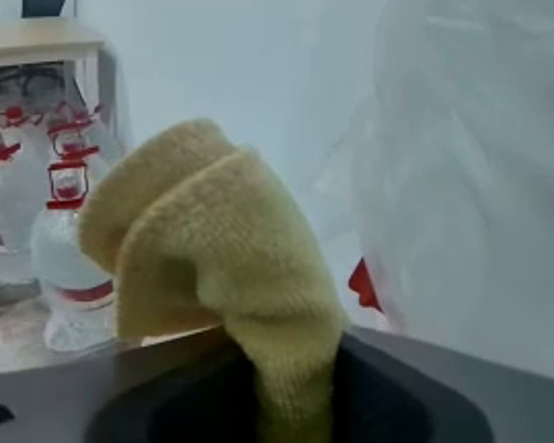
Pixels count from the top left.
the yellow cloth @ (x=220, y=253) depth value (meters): 0.082
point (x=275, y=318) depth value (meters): 0.087
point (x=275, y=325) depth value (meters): 0.087
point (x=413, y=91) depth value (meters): 0.271
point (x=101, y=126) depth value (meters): 1.106
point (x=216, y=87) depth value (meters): 0.549
